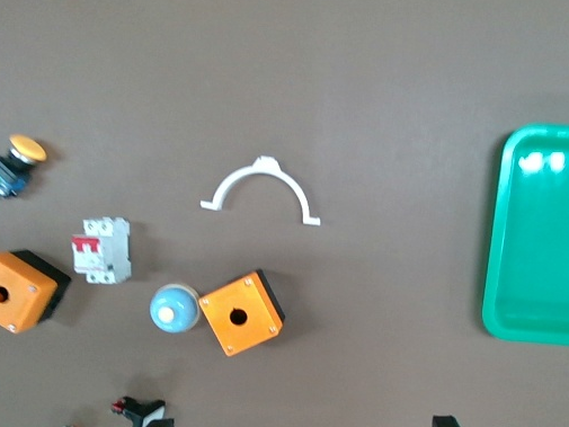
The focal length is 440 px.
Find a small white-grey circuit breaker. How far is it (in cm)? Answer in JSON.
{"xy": [100, 250], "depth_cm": 51.5}
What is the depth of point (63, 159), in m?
0.564
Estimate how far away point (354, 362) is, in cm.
59.0
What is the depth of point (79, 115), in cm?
55.4
